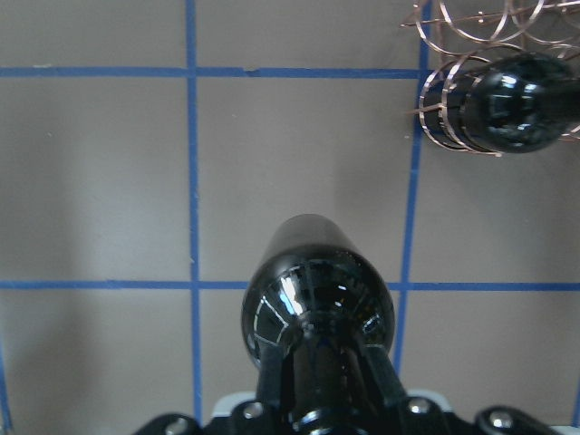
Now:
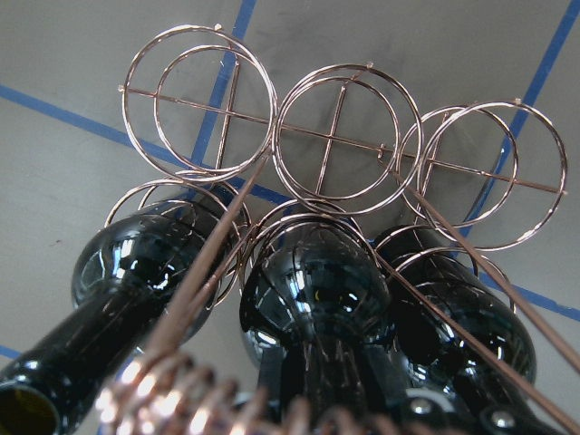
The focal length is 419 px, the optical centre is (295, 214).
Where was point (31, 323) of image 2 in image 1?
hidden
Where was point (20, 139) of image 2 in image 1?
[283, 106]
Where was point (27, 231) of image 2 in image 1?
[305, 178]
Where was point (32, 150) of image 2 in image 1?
[294, 111]
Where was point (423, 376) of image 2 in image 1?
out of view
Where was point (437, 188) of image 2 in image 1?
out of view
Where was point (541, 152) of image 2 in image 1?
out of view
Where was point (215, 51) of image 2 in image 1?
out of view
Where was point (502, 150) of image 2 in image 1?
out of view
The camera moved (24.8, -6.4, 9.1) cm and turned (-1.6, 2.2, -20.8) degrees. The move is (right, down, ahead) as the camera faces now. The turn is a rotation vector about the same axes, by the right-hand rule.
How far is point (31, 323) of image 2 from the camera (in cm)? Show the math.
In image 1: hidden, so can't triangulate
Depth by eye ≈ 39.2 cm
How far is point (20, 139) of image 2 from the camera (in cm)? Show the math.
In image 1: (283, 106)
Lens distortion: small
With the camera's turn undone = (283, 106) rotated by (1.6, -2.2, 20.8) degrees = (309, 94)
Disparity in x = 309 - 20 = 289 px
Pixels from centre = 309 - 295 = 14 px
Depth = (focal length · move right - pixels from centre · move ahead) / disparity = (419 · 24.8 - 14 · 9.1) / 289 = (10391.2 - 127.4) / 289 = 10263.8 / 289 = 35.5 cm
